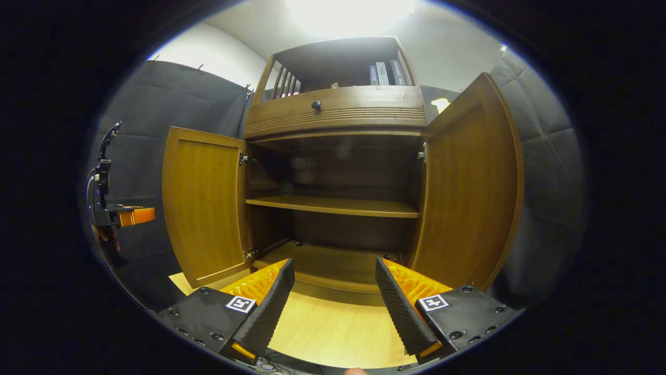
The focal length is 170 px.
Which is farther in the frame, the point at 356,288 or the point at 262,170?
the point at 262,170

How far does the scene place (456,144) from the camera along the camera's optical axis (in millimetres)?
188

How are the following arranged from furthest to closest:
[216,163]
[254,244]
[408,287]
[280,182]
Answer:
[280,182]
[254,244]
[216,163]
[408,287]

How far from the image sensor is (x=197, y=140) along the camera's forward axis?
0.308m

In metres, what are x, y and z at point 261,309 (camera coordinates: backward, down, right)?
(-0.062, 0.072, -0.039)

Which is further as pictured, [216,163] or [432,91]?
[432,91]

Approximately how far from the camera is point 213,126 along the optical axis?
2.972ft

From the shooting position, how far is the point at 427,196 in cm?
32.5

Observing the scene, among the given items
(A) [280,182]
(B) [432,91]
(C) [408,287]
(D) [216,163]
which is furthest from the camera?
(B) [432,91]

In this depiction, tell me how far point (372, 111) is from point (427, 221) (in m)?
0.323

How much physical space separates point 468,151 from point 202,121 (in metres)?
1.367

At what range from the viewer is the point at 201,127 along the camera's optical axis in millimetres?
799

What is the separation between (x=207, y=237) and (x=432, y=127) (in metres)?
0.627

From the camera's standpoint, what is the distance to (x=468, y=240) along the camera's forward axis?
0.147 m

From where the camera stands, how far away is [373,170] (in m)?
0.670

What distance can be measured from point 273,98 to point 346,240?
81.5 cm

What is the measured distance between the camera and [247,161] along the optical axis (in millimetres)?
487

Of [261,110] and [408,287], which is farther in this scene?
[261,110]

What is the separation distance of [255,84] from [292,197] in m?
1.501

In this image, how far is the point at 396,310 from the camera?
2.88 inches

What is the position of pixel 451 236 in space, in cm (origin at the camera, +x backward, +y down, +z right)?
(-19.6, 7.6, 17.5)

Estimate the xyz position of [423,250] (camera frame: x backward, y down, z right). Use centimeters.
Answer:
(-31.0, 14.8, 19.6)

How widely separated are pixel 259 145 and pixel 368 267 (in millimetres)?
631
